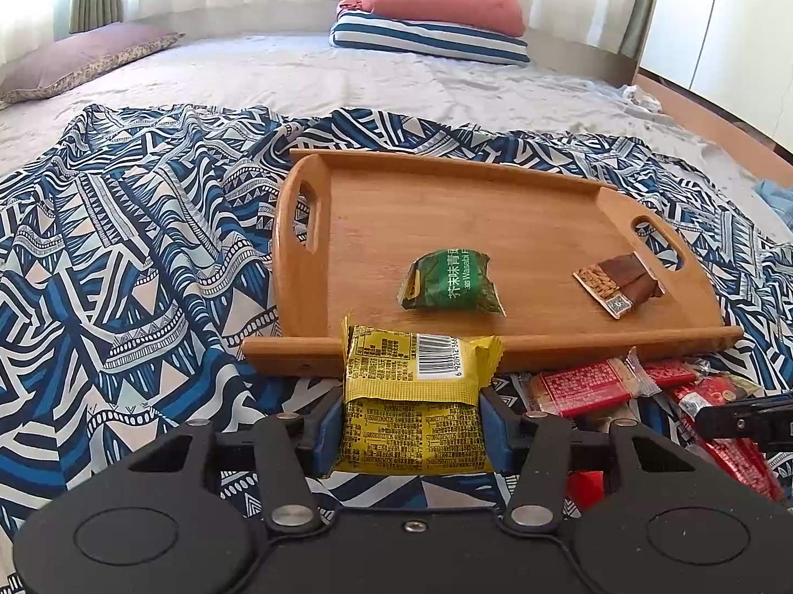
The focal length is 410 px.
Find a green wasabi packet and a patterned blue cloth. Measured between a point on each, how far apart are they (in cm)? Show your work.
Green wasabi packet: at (453, 282), depth ~ 24.5 cm
Patterned blue cloth: at (116, 260), depth ~ 24.1 cm
Offset across the image ~ 24.2 cm
Depth offset = 24.5 - 24.1 = 0.4 cm
Distance = sqrt(offset across the image**2 + depth offset**2) = sqrt(24.2**2 + 0.4**2) = 24.2 cm
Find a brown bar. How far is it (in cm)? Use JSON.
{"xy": [620, 282], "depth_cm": 28.9}
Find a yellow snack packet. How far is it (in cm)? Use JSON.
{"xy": [415, 391], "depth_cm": 14.2}
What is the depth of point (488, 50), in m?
1.102
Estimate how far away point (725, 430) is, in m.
0.163
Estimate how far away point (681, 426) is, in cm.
21.2
